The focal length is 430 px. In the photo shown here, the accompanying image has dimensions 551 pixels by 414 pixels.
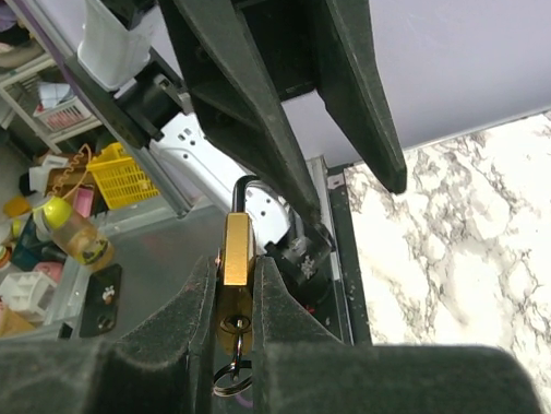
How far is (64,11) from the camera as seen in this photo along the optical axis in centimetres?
61.0

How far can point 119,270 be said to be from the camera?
0.826 meters

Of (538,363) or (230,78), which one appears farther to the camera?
(538,363)

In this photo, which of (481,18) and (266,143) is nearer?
(266,143)

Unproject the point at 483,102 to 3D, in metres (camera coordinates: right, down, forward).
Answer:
(0.358, -0.180, 0.746)

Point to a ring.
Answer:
(230, 379)

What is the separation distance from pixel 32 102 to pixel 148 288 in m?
1.949

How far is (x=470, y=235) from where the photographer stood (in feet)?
2.000

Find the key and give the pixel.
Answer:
(238, 350)

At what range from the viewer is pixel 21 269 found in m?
2.060

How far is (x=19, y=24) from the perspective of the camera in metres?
1.935

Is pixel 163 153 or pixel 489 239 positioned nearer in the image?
pixel 163 153

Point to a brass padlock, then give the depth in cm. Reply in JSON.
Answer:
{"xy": [238, 256], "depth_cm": 12.7}

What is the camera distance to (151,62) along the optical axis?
0.490 meters

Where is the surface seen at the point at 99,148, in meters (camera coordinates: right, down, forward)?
(-1.005, -0.336, 2.408)

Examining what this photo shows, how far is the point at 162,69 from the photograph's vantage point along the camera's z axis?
49.6cm

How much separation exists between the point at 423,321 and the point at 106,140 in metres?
2.217

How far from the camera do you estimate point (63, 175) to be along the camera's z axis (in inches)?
83.54

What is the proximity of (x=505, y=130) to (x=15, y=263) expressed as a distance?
217.0cm

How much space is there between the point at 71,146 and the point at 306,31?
8.246 ft
